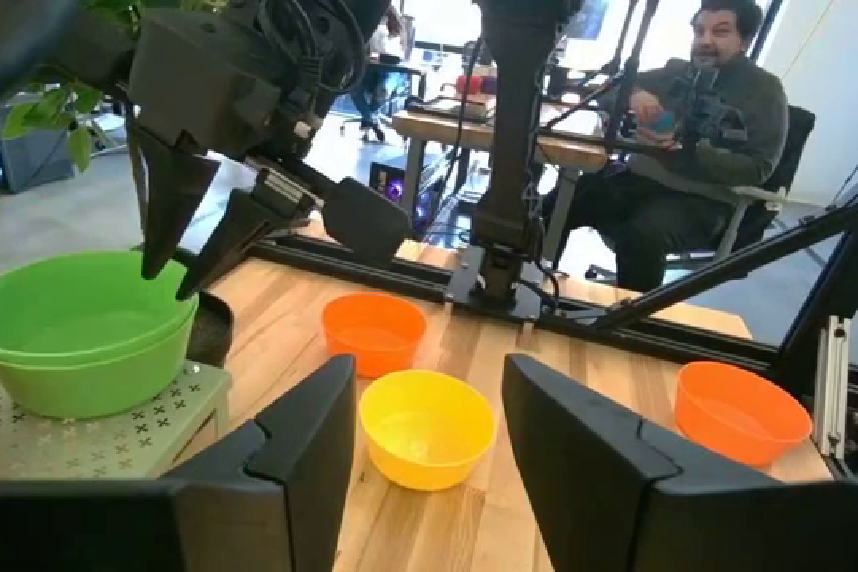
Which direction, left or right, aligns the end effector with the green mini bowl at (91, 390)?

left

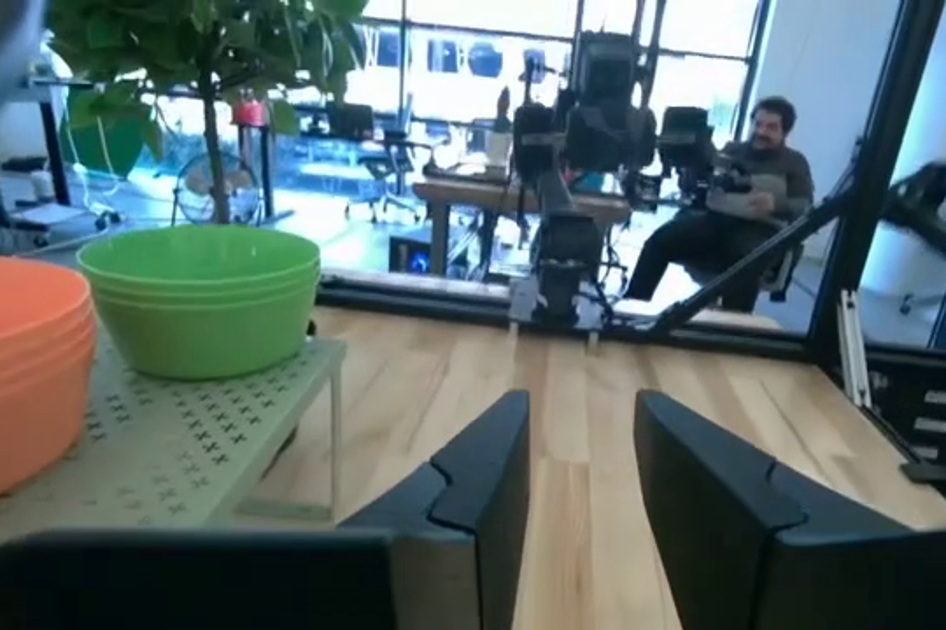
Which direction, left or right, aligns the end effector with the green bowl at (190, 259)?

left

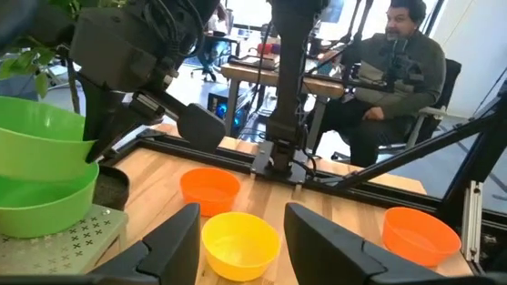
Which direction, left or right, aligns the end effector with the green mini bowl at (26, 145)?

left

